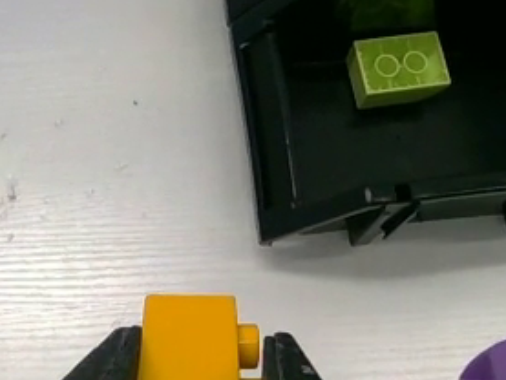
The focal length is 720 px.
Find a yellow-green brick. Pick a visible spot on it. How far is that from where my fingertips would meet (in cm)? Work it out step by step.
Where the fingertips would meet: at (197, 348), depth ~ 14.9 cm
Yellow-green brick: at (395, 72), depth ~ 38.0 cm
Ahead = object depth - fingertip depth = 38.0 - 14.9 = 23.1 cm
Right of the fingertips ~ 9.7 cm
Down from the fingertips ~ -12.1 cm
Distance = sqrt(ahead**2 + right**2 + down**2) = sqrt(23.1**2 + 9.7**2 + (-12.1)**2) = 27.8 cm
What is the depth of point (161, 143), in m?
0.385
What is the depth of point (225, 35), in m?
0.404
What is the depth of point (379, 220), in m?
0.323
